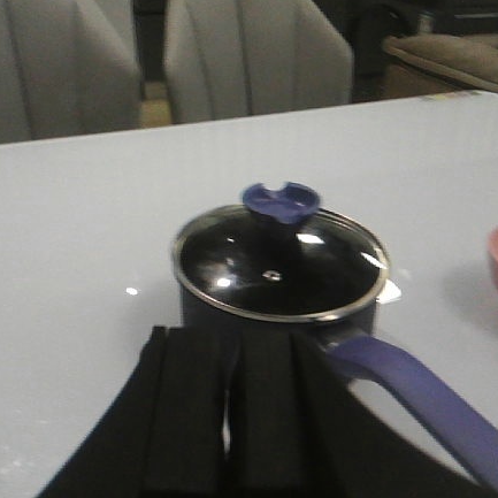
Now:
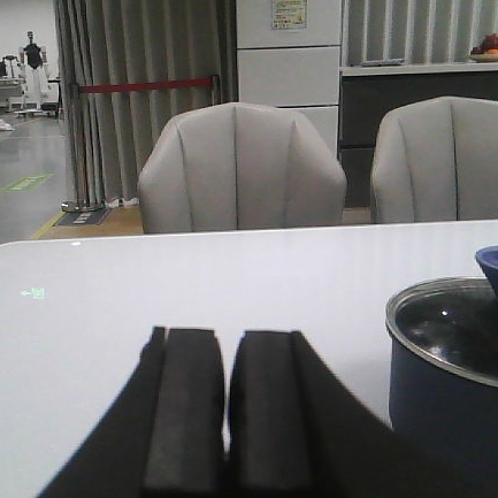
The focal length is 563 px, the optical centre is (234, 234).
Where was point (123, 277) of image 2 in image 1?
out of view
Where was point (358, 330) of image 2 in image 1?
[154, 250]
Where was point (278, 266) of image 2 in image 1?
[73, 183]
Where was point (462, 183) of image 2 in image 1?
[250, 66]
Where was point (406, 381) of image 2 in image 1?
[191, 316]
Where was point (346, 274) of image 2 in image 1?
[142, 187]
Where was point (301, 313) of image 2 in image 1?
[102, 240]
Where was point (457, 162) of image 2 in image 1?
[244, 45]
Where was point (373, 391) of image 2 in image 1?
[168, 314]
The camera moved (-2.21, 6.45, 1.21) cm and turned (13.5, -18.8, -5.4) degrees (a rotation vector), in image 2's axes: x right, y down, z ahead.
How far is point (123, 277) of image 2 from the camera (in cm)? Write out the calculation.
Same point in image 1: out of view, so can't triangulate
Depth by eye ~ 74.3 cm
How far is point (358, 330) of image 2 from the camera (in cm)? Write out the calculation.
Same point in image 1: (154, 250)
Lens distortion: small
With the camera's turn undone = (154, 250) rotated by (-13.5, 18.8, 5.4) degrees = (334, 389)
Parallax in y = 389 - 330 = 59 px
Pixels from centre = 389 - 234 = 155 px
Depth = (focal length * move down - pixels from centre * move ahead) / parallax = (563 * 6.45 - 155 * 1.21) / 59 = (3631.35 - 187.55) / 59 = 3443.8 / 59 = 58.4 cm
